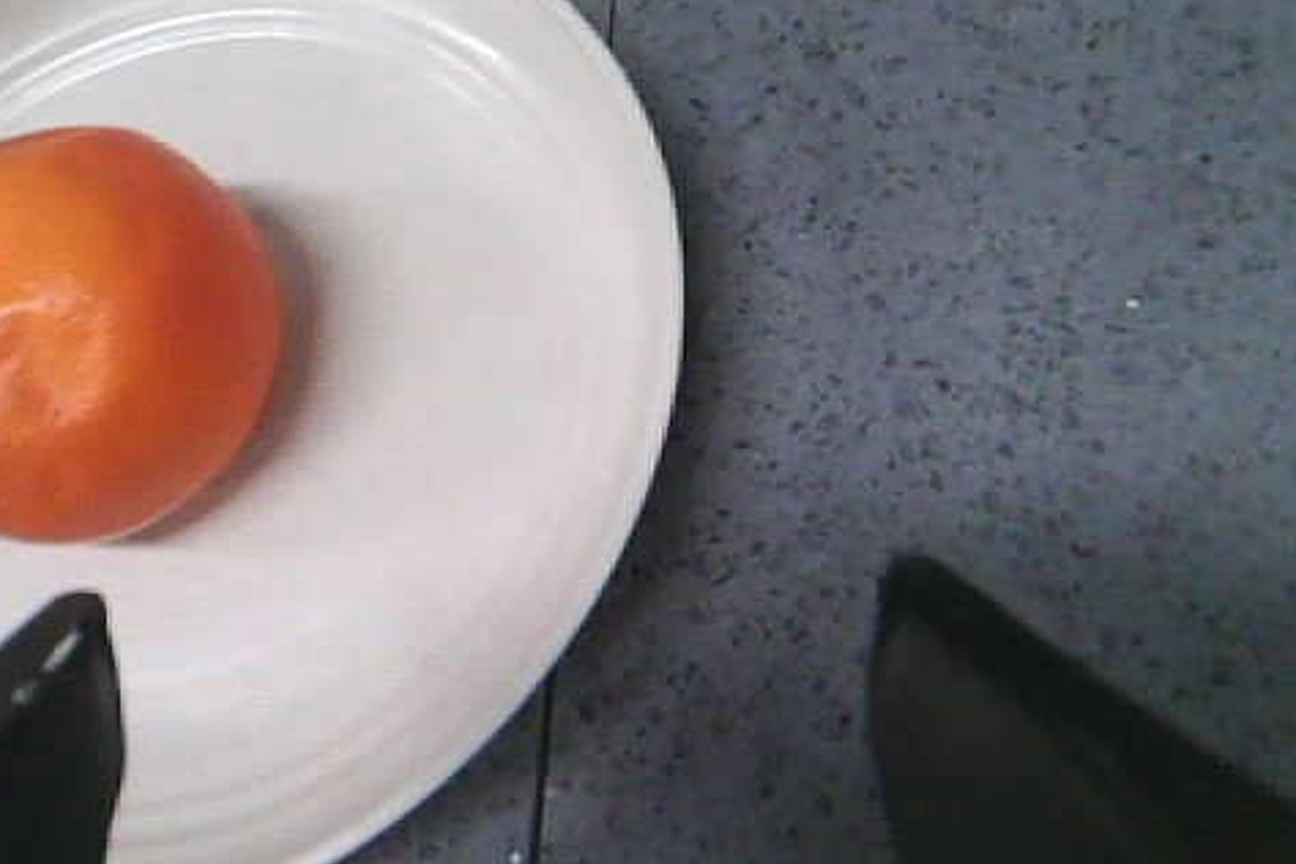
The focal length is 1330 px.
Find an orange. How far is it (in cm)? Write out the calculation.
Position in the image: (64, 310)
Opposite edges: (64, 129), (64, 540)
Span in pixels = 540 - 129 = 411 px
True span: about 6.7 cm
Distance = focal length * true span / span in pixels = 1330 * 6.7 / 411 = 21.7 cm
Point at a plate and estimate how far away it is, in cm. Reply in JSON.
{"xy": [433, 140], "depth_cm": 27.0}
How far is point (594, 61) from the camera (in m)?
0.243
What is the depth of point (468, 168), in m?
0.264
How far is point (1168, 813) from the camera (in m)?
0.075
